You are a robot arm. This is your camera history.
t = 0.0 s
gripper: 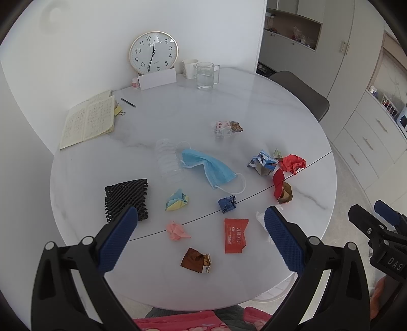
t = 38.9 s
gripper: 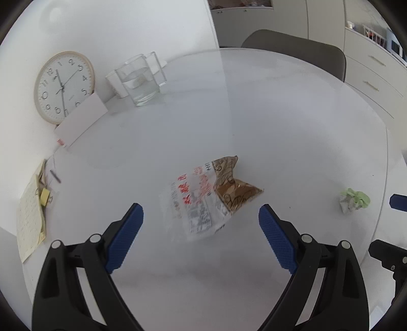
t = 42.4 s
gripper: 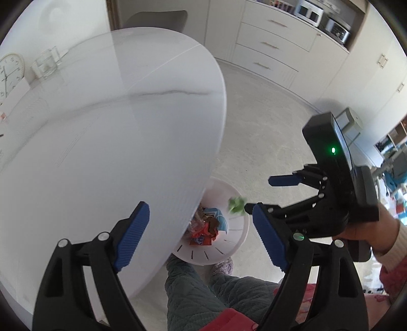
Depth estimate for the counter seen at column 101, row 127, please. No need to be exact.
roughly 235 mm
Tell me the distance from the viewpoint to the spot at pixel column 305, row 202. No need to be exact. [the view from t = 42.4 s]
roughly 131 mm
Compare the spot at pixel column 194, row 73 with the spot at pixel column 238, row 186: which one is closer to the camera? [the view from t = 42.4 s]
the spot at pixel column 194, row 73
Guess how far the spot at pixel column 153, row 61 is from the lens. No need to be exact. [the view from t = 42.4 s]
roughly 337 mm
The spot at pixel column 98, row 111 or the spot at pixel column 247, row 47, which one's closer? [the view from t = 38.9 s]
the spot at pixel column 98, row 111
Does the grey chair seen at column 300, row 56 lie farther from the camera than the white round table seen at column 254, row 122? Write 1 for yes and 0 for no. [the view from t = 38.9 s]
1
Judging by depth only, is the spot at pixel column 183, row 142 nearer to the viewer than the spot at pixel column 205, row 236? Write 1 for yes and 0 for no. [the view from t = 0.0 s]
0
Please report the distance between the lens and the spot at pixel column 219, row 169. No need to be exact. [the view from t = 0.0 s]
roughly 402 mm
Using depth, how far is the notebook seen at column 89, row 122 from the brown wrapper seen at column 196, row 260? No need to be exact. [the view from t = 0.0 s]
roughly 656 mm
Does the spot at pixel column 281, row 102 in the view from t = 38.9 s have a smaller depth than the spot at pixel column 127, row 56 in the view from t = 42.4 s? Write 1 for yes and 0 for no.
1
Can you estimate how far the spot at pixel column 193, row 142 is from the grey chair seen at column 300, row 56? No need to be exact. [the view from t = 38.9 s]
roughly 522 mm
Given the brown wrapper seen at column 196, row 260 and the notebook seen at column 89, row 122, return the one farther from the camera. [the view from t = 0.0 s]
the notebook
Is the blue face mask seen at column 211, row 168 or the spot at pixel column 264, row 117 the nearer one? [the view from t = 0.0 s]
the blue face mask seen at column 211, row 168
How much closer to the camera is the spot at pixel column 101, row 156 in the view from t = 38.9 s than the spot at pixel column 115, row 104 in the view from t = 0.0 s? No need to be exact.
283 mm
